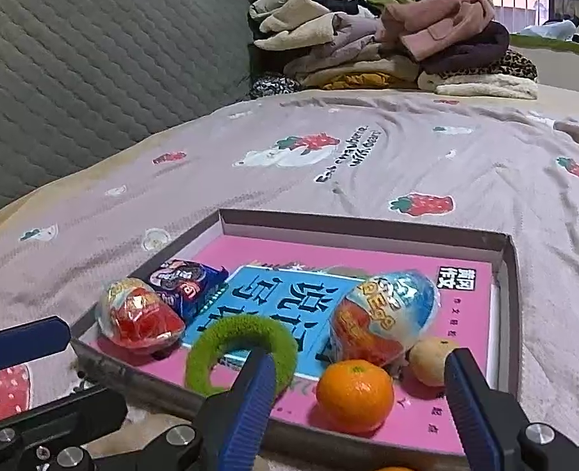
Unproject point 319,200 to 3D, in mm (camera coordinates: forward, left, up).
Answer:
(479, -37, 42)

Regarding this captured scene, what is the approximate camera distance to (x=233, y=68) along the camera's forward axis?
131.4 centimetres

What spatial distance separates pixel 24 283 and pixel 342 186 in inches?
16.62

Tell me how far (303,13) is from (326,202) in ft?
3.476

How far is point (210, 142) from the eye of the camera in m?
0.776

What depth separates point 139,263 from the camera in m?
0.404

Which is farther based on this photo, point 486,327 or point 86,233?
point 86,233

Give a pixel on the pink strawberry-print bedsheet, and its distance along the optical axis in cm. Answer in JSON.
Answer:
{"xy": [560, 206], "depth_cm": 38.3}

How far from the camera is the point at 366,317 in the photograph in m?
0.214

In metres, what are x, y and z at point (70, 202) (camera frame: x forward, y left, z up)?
(0.603, 0.383, 0.061)

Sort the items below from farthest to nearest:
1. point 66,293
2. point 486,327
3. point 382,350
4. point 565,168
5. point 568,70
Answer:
point 568,70, point 565,168, point 66,293, point 486,327, point 382,350

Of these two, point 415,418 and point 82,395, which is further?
point 415,418

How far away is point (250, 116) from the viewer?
3.043 ft

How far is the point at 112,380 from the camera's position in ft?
0.815

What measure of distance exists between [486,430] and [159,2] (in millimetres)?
1292

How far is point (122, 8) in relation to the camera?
0.893m

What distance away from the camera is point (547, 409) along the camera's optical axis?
174mm

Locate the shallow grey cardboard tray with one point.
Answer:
(508,295)

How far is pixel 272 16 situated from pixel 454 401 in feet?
4.790
